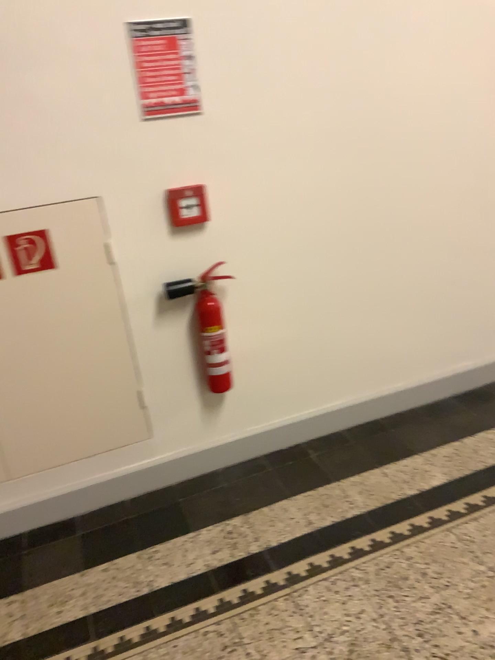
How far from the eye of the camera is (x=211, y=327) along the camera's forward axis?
2.14 m

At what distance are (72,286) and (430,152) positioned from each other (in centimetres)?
155

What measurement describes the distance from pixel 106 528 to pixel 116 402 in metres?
0.48

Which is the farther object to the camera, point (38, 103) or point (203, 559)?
point (203, 559)

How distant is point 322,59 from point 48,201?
1.12 meters

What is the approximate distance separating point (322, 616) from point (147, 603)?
1.84 feet

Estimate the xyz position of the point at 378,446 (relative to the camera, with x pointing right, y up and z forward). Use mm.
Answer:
(585, -544, 2432)

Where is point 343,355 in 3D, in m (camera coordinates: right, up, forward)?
(0.44, -0.15, 2.48)

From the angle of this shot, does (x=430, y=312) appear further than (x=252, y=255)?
Yes

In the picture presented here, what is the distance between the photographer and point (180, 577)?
186 cm

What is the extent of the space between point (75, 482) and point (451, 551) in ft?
4.68

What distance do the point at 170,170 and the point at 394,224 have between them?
99cm

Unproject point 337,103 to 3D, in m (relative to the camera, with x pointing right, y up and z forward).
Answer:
(0.35, 0.84, 2.11)

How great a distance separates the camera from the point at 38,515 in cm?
218

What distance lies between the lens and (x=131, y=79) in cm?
184

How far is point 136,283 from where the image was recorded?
2.06 meters

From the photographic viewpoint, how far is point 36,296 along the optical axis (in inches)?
76.9

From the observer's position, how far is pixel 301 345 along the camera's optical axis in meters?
2.40

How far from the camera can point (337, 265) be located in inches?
91.9

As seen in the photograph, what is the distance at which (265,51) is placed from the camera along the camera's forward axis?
6.44 feet

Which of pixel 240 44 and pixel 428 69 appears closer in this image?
pixel 240 44

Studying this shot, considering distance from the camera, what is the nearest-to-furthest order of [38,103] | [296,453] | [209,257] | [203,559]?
[38,103] < [203,559] < [209,257] < [296,453]

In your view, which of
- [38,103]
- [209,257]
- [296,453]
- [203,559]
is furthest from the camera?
[296,453]
